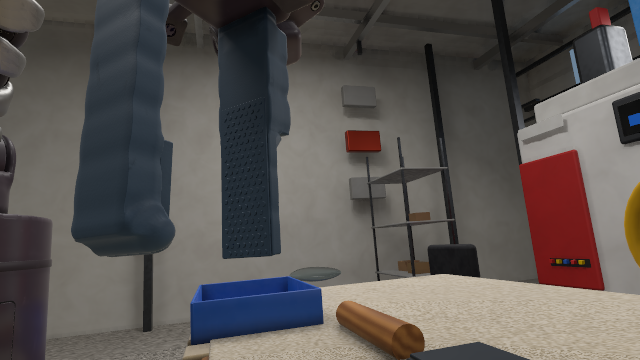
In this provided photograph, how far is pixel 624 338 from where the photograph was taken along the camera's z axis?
589mm

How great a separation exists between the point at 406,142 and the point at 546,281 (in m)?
3.397

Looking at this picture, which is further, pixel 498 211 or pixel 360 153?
pixel 498 211

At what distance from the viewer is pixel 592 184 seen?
3.373 meters

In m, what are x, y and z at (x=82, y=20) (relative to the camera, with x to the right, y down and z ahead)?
(-3.564, -2.393, 5.365)

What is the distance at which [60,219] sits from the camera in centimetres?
487.9

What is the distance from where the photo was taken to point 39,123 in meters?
5.023

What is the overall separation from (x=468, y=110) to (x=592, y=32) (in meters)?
3.472

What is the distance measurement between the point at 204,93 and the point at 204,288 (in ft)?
16.760

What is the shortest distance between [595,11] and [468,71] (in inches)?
142.46

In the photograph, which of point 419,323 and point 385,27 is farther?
point 385,27

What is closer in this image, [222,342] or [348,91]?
[222,342]

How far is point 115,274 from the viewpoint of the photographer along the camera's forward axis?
16.198 feet

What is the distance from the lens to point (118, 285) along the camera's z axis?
4923 mm

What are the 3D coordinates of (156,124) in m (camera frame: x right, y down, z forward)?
(-0.063, -0.022, 0.139)

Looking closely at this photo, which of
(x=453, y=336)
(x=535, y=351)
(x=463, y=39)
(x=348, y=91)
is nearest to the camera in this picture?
(x=535, y=351)

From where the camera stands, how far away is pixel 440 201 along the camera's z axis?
21.530ft

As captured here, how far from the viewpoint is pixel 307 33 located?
6116mm

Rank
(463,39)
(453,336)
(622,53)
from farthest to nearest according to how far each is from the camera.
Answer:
1. (463,39)
2. (622,53)
3. (453,336)

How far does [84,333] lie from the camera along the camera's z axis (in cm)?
471.6

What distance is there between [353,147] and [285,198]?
1399 mm

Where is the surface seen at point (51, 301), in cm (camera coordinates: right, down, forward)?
(-351.6, 159.1, 468.2)

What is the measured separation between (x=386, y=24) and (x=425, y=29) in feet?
2.367
